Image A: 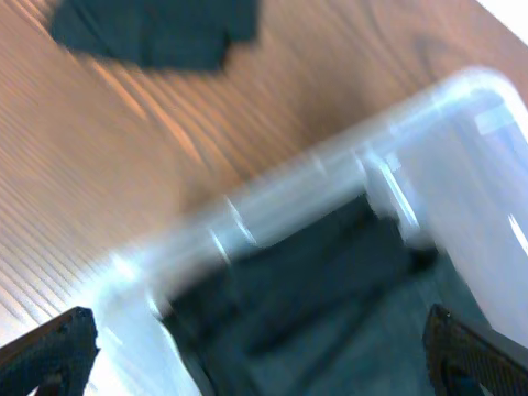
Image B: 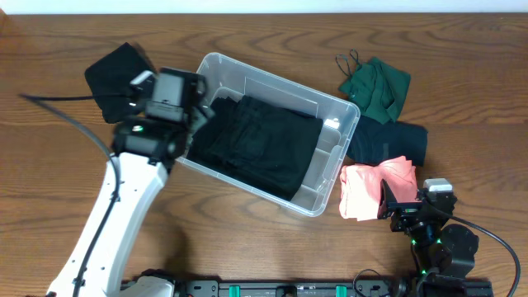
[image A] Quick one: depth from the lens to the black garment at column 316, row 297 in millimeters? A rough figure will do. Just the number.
284
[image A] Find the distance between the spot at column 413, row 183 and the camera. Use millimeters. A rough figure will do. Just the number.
349
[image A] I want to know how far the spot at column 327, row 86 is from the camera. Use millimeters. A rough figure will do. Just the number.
346
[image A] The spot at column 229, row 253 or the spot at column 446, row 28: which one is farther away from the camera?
spot at column 446, row 28
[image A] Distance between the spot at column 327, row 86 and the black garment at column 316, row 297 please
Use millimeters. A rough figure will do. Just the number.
197
